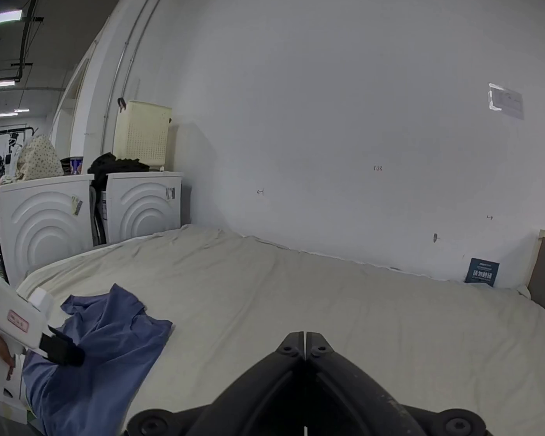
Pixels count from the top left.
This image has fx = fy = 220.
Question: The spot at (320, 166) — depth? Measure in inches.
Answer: 43.8 in

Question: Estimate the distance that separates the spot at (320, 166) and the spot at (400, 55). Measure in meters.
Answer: 0.763 m

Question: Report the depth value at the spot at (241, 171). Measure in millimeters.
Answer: 1370 mm

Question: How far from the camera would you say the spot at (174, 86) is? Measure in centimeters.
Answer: 167.8 cm

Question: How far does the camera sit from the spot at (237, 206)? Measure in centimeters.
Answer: 140.8 cm

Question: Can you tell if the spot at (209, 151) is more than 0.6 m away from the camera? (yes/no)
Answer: yes

